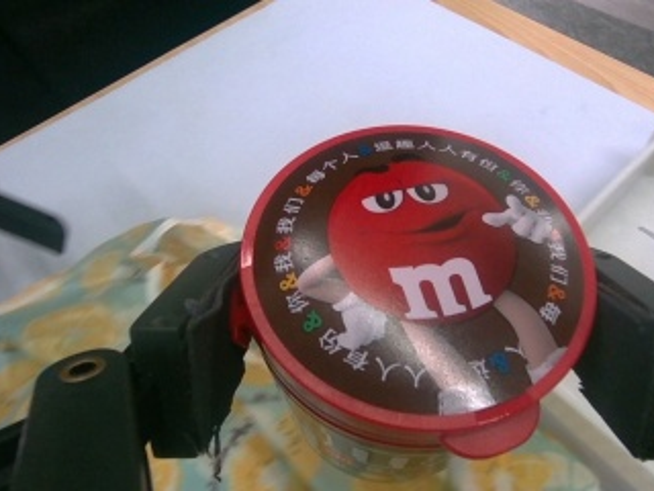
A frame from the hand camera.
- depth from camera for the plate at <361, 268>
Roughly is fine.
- Not found
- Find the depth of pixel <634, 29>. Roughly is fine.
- Roughly 1216 millimeters
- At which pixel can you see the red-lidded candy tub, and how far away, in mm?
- <417, 281>, 76 millimeters
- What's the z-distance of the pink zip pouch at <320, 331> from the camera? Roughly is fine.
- Not in frame
